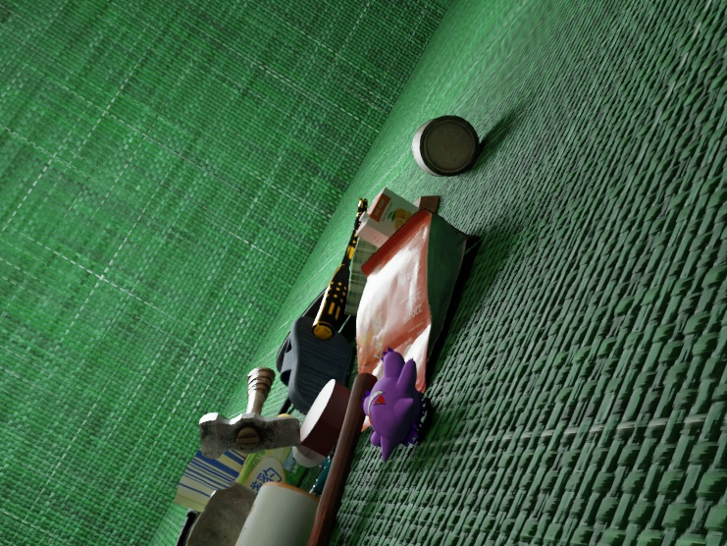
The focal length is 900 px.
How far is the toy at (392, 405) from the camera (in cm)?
85.4
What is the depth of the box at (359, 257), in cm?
147.1
